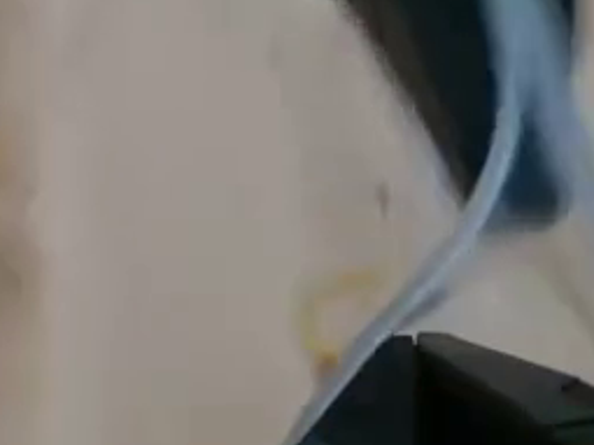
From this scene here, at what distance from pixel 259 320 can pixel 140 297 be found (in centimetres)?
4.4

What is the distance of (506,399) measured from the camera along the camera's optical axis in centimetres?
7.3

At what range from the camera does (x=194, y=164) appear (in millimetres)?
298

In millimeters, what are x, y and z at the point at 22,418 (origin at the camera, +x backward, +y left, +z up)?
(-252, 90, -64)

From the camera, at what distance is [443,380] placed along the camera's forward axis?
0.087m

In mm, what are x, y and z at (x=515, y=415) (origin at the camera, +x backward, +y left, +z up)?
(-69, -21, -18)

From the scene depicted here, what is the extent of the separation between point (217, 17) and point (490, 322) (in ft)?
0.587

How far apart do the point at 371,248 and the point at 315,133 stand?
2.18 inches

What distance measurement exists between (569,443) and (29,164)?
0.277 metres

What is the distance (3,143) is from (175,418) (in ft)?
0.449

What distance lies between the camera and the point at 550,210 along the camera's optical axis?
8.1 cm

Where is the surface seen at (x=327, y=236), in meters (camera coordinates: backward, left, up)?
(-0.278, -0.012, -0.005)

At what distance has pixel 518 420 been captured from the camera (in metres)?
0.069

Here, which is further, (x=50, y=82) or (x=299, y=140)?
(x=50, y=82)

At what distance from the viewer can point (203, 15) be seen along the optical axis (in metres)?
0.337

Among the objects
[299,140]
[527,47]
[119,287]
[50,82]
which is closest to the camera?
[527,47]

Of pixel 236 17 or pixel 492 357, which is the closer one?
pixel 492 357

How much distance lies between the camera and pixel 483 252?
0.271 metres

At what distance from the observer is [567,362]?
24.8 cm

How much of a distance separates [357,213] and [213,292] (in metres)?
0.061

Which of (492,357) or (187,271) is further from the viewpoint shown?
(187,271)

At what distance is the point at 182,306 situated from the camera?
0.268 meters

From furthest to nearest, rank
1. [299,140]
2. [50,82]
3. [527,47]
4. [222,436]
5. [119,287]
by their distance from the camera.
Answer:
1. [50,82]
2. [299,140]
3. [119,287]
4. [222,436]
5. [527,47]
